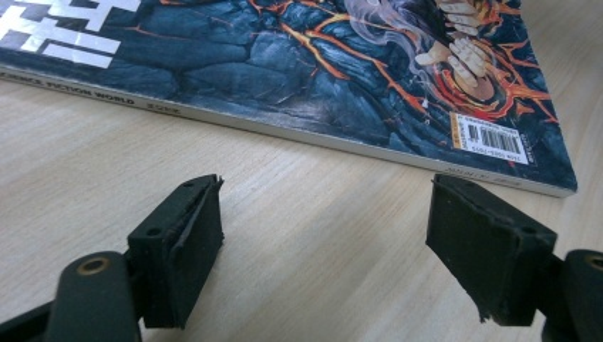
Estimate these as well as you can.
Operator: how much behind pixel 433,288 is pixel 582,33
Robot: 11.8 cm behind.
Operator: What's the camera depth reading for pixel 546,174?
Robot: It's roughly 14.4 cm from the lens.
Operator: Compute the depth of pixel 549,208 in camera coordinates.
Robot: Close to 14.7 cm.
